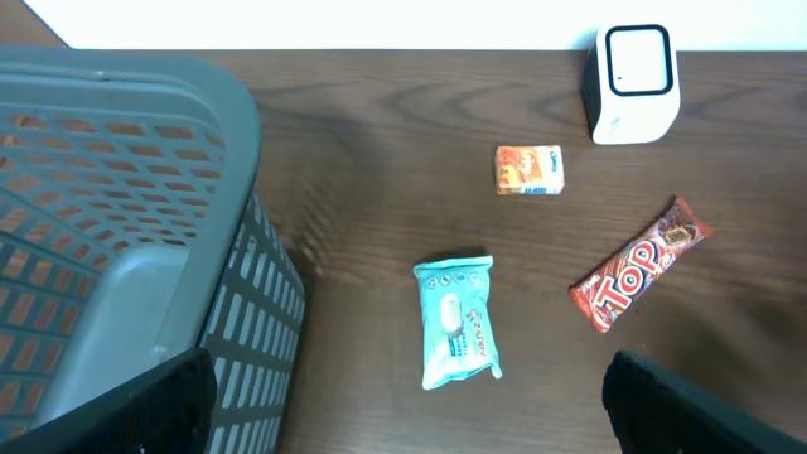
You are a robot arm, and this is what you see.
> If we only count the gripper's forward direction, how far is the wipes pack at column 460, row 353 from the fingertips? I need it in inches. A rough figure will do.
9
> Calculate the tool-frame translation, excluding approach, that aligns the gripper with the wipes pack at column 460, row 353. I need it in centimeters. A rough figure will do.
5 to the right and 21 down
